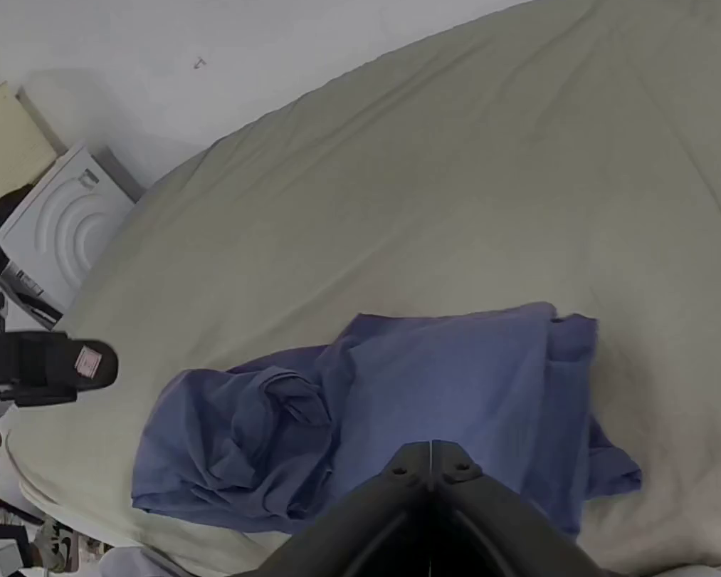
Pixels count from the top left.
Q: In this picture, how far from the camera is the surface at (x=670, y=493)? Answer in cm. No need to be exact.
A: 16
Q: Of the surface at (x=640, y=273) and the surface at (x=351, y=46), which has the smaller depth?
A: surface at (x=640, y=273)
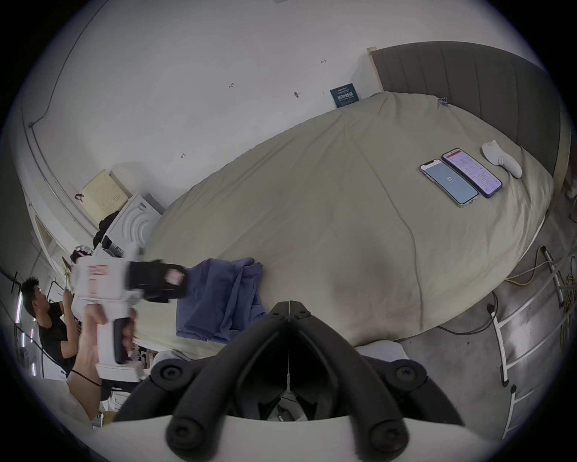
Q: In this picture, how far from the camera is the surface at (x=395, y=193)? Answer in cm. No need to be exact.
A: 30
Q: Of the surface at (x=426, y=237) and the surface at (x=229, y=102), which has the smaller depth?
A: surface at (x=426, y=237)
